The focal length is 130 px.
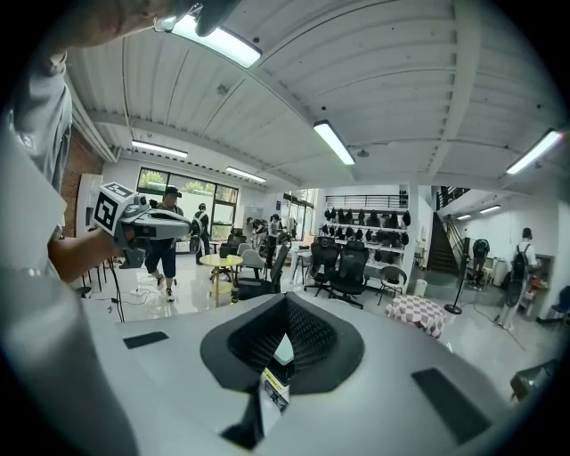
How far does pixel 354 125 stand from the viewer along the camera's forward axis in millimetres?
1626

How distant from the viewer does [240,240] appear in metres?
3.087

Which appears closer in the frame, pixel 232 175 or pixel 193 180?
pixel 193 180

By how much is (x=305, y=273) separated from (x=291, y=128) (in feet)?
10.630

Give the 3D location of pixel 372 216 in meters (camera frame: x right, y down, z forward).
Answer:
(1.895, -0.248, 2.653)

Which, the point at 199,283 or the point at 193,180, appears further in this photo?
the point at 193,180

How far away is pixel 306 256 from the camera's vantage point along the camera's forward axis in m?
3.013

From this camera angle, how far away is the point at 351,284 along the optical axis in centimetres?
199.5

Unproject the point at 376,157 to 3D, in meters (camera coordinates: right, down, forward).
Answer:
(1.895, -1.493, 2.334)

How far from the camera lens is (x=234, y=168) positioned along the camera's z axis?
3090 mm

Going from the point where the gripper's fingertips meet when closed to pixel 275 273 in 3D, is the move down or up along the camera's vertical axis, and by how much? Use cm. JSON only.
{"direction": "down", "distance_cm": 45.8}

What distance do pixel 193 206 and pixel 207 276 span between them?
2821 mm

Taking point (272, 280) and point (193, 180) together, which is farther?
point (193, 180)

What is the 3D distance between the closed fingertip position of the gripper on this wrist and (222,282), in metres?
2.387

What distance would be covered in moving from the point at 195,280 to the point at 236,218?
3.231m

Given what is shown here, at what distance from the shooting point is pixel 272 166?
3.538m

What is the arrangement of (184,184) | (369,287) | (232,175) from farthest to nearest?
1. (232,175)
2. (184,184)
3. (369,287)

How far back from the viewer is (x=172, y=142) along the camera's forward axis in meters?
2.254

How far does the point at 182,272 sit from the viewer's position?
2592 millimetres

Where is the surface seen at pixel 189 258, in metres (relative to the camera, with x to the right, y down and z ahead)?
(-2.950, 0.933, 3.559)

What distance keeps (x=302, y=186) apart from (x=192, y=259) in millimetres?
4296

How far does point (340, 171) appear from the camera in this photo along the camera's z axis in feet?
11.094

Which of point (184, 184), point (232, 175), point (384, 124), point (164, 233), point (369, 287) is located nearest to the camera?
point (164, 233)

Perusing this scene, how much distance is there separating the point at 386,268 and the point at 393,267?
145 mm

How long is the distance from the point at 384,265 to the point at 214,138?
4461mm

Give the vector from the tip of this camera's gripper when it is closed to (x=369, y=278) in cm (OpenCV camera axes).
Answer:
(130.7, 73.1, 174.1)

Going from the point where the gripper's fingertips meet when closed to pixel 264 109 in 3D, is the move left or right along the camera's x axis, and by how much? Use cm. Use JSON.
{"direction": "left", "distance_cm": 29.7}
